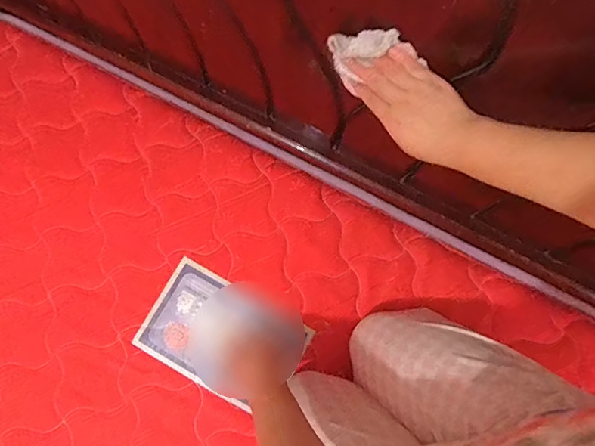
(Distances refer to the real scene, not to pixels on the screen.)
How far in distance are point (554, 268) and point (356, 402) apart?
377mm

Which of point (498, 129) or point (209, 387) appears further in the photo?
point (209, 387)

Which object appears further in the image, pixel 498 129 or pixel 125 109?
pixel 125 109

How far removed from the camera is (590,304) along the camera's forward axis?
76.0cm

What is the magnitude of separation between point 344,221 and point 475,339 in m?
0.299

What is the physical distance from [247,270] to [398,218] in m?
0.292

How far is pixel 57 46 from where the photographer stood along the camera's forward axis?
0.860 metres

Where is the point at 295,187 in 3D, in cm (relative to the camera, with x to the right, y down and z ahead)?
(-0.5, -6.6, 82.2)

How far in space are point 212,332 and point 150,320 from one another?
112 mm

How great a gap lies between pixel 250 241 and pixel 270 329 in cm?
16.2

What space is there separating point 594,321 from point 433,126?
53.5 cm

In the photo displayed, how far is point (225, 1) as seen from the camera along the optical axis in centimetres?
57.3

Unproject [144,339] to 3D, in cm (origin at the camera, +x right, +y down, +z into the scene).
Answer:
(-26.6, 20.4, 73.8)

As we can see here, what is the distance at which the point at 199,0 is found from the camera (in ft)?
1.903

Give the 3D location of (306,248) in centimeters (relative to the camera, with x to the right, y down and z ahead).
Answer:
(1.6, 4.7, 80.4)

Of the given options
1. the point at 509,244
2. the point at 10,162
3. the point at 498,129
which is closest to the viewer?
the point at 498,129

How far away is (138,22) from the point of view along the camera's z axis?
0.690 m

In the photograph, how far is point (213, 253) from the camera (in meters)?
0.784

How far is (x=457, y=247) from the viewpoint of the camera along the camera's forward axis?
31.36 inches

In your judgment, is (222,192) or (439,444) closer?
(439,444)

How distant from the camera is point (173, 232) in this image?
2.591 ft

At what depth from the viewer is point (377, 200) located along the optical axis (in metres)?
0.814

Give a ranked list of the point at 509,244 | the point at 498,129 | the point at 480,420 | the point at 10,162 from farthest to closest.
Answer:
the point at 10,162
the point at 509,244
the point at 480,420
the point at 498,129
